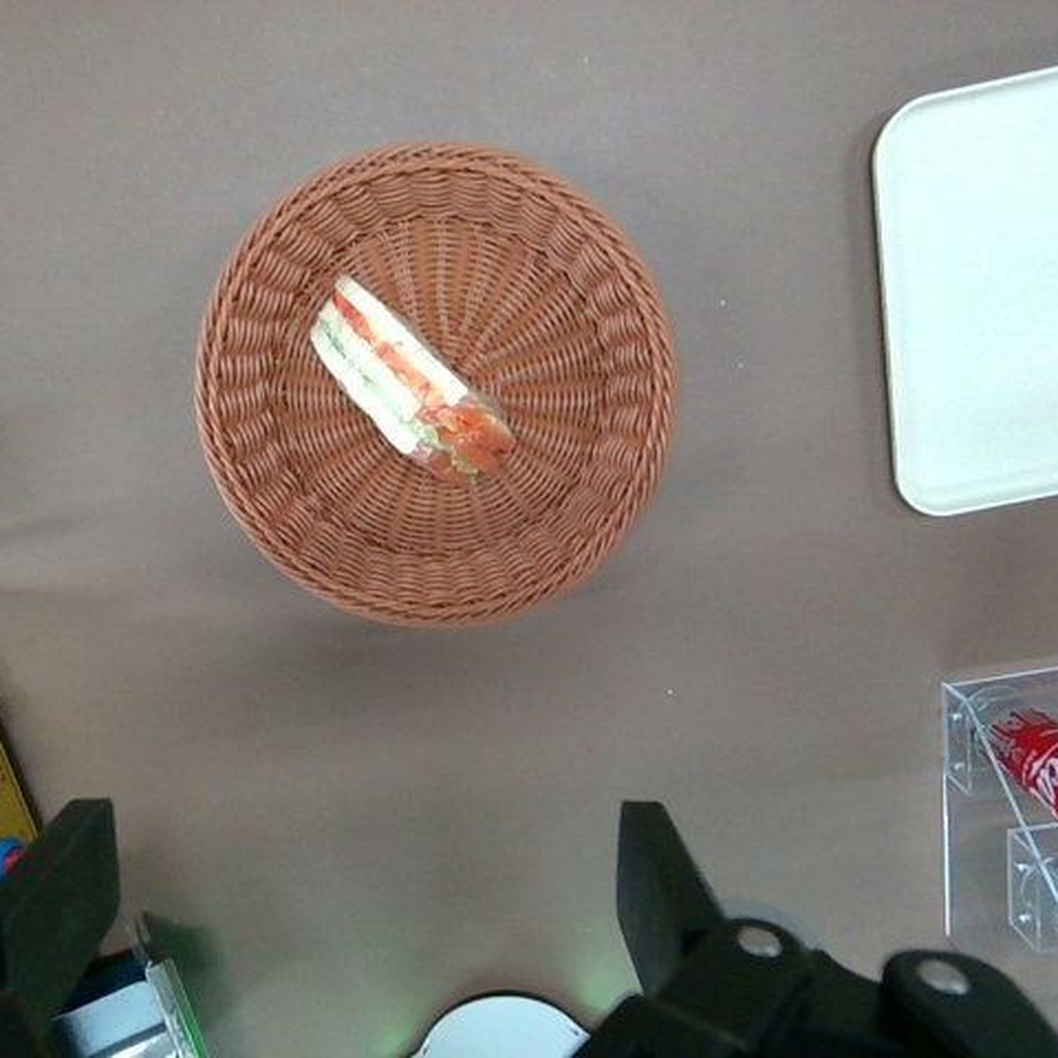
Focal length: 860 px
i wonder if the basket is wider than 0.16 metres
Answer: Yes.
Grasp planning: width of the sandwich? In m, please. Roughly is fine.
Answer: 0.05 metres.
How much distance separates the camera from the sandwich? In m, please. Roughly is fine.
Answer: 0.46 metres.
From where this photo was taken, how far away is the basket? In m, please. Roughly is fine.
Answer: 0.55 metres.
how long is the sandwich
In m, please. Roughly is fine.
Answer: 0.15 metres.
